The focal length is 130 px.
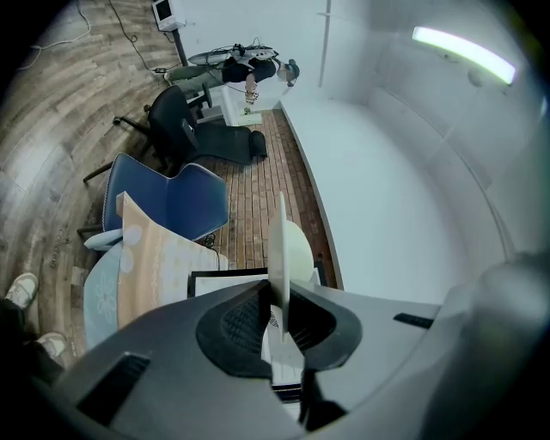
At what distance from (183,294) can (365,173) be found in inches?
53.94

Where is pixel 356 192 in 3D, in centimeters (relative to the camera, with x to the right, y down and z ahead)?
(58.8, -19.0, 84.9)

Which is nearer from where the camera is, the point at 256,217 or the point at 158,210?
the point at 158,210

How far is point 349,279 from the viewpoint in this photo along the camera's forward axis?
61.5 centimetres

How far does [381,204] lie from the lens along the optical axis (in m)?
0.799

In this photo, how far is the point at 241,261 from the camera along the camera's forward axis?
807 mm

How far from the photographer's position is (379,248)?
26.49 inches

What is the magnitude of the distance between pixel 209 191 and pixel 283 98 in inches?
82.09

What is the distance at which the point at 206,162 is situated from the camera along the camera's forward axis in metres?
1.223

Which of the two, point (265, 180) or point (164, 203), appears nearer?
point (164, 203)

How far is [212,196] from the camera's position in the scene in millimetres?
705

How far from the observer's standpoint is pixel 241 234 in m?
0.886

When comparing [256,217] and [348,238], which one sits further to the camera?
[256,217]

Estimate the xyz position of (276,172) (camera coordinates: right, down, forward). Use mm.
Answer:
(7, -407, 1112)

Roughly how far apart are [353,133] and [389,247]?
1.254m

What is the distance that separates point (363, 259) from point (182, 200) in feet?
3.587

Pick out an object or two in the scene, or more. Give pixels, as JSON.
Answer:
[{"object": "plate", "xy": [281, 244]}]

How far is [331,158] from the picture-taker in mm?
998
